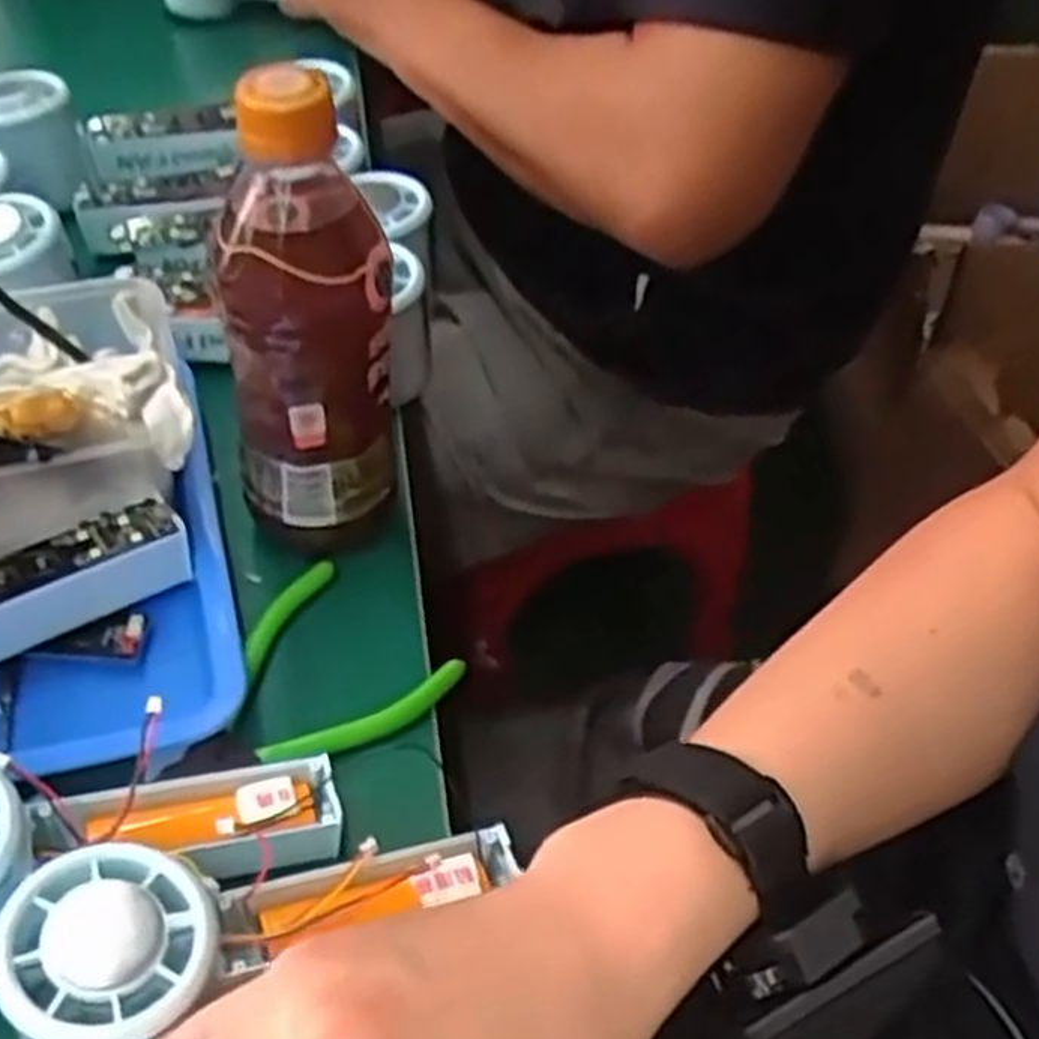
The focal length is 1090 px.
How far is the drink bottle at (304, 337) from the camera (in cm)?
38.9
